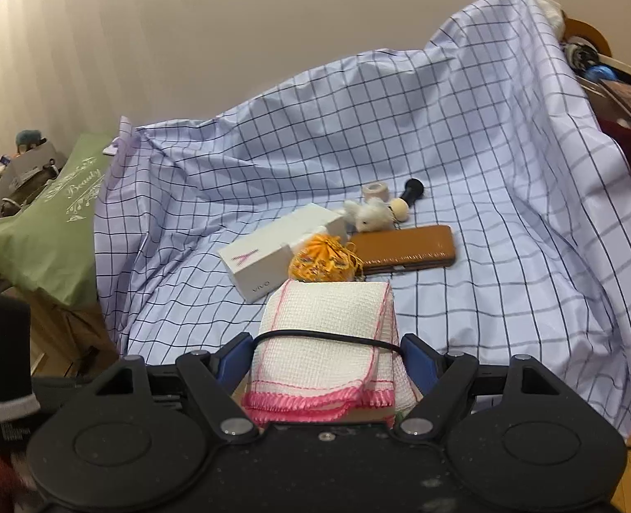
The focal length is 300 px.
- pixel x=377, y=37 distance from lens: 493 millimetres
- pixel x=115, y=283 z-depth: 481 millimetres
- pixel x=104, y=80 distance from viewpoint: 598 millimetres
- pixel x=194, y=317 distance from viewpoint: 433 millimetres
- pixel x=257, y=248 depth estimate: 429 millimetres
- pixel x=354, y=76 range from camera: 511 millimetres
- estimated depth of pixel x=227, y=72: 579 millimetres
